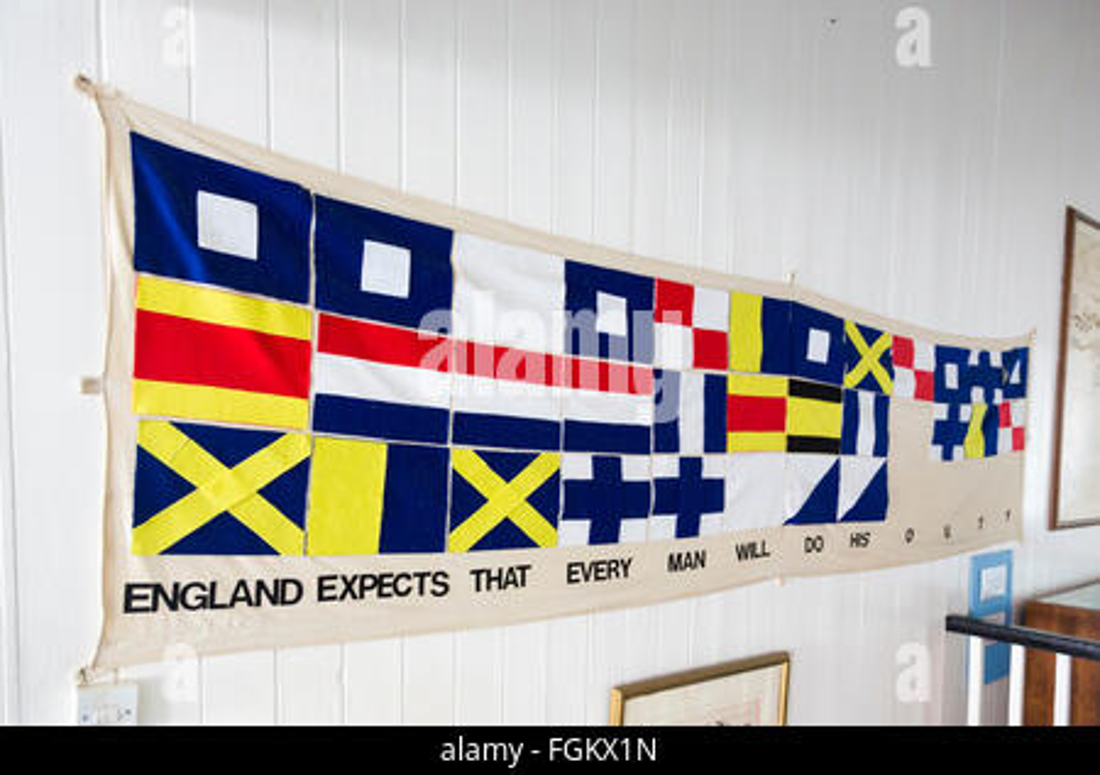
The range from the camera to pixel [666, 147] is 3.0 m.
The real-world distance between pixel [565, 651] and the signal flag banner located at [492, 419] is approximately 0.7 m.
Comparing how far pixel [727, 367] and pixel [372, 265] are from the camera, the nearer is pixel [372, 265].
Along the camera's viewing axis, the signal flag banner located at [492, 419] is 2.6 m out.
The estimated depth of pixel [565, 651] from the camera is 2.8 m.
